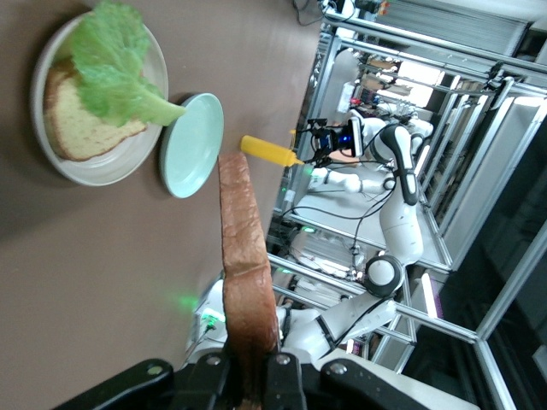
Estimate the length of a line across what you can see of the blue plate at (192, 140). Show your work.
True span ~ 19.8 cm
Opposite edges: (178, 196), (204, 93)
Apparent span = sqrt((204 - 178)**2 + (196 - 93)**2) = 106 px
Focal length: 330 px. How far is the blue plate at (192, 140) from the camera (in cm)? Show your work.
Distance = focal length * true span / apparent span = 330 * 19.8 / 106 = 61.6 cm
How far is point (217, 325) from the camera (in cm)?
113.8
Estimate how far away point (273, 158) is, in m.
0.927
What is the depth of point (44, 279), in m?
0.408
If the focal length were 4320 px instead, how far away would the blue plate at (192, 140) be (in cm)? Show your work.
Distance = focal length * true span / apparent span = 4320 * 19.8 / 106 = 806.9 cm
